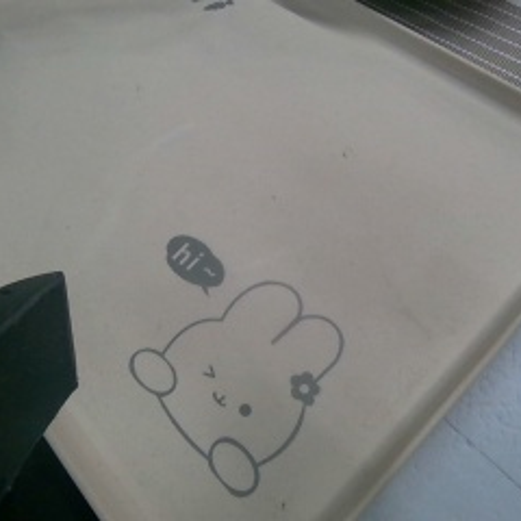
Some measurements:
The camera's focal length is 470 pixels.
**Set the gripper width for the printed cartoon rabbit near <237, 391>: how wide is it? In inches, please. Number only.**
3

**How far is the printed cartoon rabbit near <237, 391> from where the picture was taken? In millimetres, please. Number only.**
179

